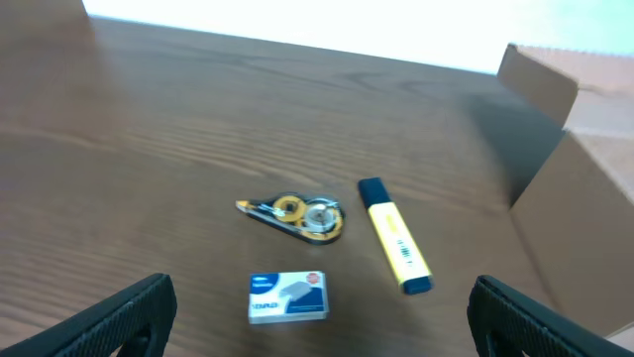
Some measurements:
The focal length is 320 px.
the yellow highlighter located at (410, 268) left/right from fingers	7cm right
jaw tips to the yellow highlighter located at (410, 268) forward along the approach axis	12cm
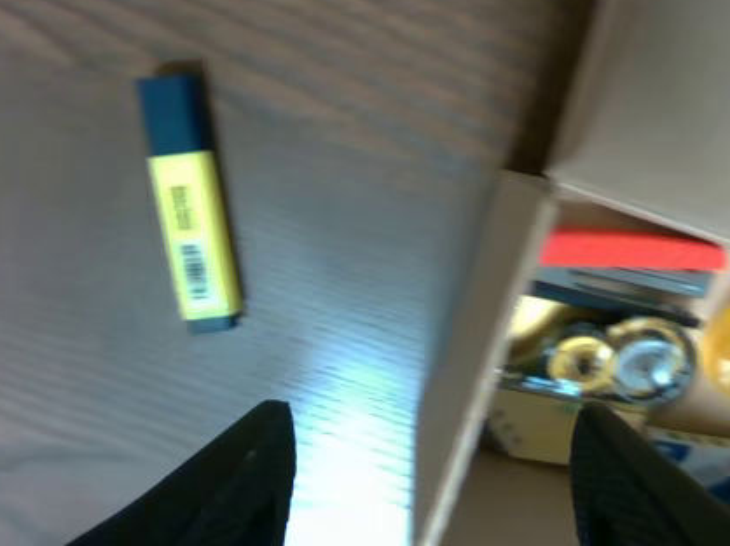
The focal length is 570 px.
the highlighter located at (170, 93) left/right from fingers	11cm left
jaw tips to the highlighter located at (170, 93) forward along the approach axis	17cm
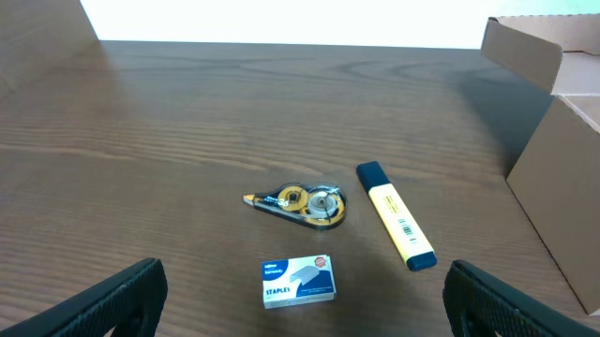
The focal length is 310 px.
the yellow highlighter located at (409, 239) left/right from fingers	9cm right
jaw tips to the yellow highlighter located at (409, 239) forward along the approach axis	13cm
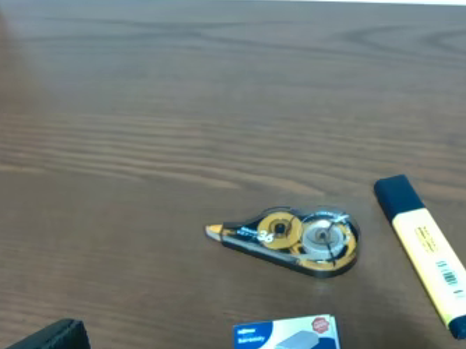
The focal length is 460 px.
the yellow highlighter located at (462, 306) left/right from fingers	9cm right
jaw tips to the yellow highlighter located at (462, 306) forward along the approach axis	12cm
